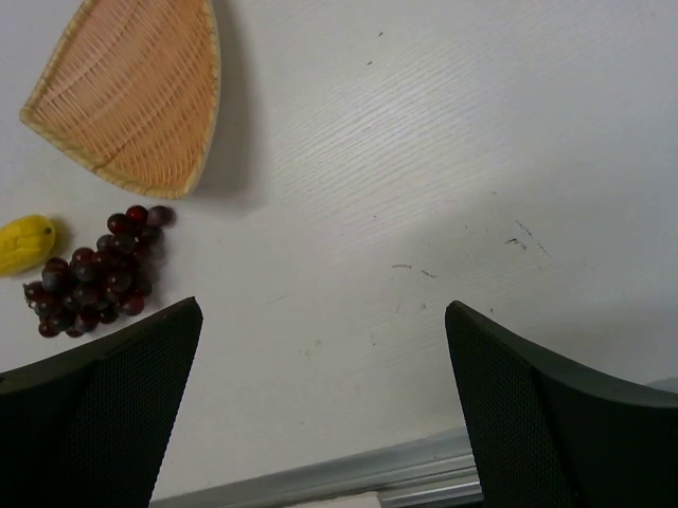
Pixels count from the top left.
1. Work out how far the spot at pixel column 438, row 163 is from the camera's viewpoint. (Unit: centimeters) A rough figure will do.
31 cm
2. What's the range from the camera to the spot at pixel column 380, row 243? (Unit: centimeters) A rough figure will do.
33 cm
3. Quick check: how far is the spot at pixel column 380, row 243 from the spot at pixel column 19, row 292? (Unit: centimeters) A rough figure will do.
44 cm
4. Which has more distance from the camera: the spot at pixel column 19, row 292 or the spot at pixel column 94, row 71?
The spot at pixel column 19, row 292
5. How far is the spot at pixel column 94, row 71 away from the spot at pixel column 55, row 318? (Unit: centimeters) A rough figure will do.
24 cm
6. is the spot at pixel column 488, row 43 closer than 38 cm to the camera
Yes
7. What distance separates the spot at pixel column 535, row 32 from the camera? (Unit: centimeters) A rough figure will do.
28 cm
